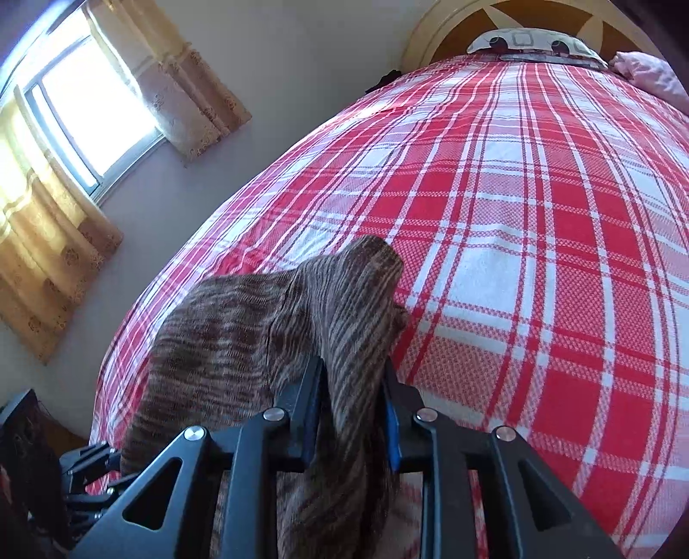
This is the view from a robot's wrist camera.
In the comparison between pixel column 394, row 477 and pixel column 326, row 339, the closer to the camera is pixel column 394, row 477.
In the comparison between pixel column 308, row 139 and pixel column 426, row 117, the closer to the camera is pixel column 426, row 117.
In the comparison between pixel column 433, row 166 and pixel column 468, row 227, the closer to the camera is pixel column 468, row 227.
